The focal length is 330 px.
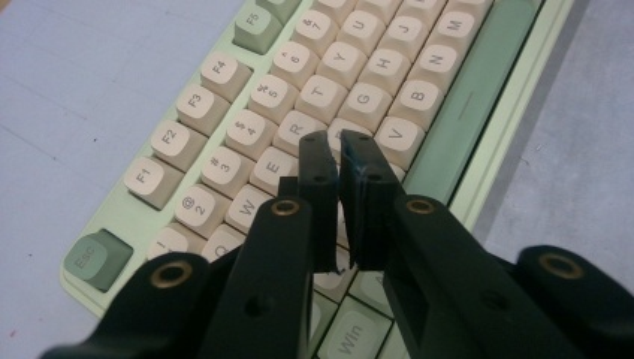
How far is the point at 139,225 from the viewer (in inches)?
5.36

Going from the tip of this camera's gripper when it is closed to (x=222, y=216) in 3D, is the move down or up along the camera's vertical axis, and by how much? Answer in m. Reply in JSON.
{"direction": "down", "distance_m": 0.019}

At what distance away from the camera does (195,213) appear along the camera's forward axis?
0.414 ft

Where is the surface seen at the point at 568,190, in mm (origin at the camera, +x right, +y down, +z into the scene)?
(104, 4, 133)

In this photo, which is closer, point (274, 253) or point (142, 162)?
point (274, 253)

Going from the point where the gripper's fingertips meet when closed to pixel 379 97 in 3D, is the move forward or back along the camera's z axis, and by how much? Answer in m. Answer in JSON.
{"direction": "forward", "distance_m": 0.024}

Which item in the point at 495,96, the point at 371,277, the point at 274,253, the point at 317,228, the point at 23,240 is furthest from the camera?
the point at 23,240

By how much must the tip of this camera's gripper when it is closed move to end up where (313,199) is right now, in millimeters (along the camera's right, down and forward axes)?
(-6, 10, -27)

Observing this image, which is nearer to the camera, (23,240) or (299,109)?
(299,109)

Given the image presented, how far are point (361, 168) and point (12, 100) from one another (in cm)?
26.7

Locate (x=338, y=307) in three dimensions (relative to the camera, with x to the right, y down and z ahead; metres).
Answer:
(0.007, 0.045, 0.114)

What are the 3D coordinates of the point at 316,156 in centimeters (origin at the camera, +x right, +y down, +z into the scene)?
(0.0, -0.7, 9.4)

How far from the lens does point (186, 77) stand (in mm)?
198

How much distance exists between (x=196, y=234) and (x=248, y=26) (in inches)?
3.77

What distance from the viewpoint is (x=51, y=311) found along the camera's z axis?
0.163 meters

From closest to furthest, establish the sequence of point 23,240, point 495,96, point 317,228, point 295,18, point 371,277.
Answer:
point 317,228 → point 371,277 → point 495,96 → point 295,18 → point 23,240

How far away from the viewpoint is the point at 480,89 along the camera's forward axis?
0.126m

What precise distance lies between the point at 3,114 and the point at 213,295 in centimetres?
26.1

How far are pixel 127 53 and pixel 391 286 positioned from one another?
0.228 meters

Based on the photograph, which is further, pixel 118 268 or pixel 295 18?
pixel 295 18

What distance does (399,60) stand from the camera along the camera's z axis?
0.136 m

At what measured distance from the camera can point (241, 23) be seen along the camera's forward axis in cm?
14.9

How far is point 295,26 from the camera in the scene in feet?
0.480

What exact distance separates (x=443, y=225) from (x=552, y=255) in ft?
0.068

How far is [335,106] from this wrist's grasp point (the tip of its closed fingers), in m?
0.039

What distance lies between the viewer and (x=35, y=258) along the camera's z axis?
0.577 ft
